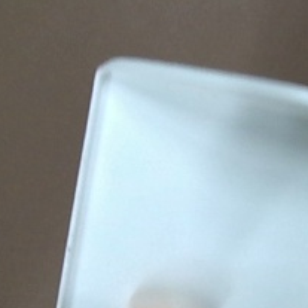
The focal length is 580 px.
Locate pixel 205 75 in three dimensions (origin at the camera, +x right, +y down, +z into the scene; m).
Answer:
(0.024, -0.034, 0.261)

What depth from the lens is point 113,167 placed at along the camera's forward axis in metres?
0.273

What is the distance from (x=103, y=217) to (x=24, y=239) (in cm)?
22.5

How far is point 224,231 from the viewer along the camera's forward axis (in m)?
0.271

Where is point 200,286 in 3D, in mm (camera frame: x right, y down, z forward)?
(22, 63, 272)

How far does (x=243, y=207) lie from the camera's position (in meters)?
0.270

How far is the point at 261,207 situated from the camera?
0.269m

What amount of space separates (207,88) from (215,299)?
0.099 metres

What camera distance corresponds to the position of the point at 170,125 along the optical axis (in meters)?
0.271

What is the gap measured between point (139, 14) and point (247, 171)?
238mm

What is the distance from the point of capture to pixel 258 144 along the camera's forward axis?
0.878 feet

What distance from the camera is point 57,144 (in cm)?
47.9

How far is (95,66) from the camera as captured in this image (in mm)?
475

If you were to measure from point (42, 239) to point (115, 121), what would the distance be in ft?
0.774

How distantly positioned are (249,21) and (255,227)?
0.792 ft

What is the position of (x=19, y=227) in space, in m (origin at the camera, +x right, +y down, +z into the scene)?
(-0.105, 0.059, 0.482)

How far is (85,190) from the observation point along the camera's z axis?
27.5cm
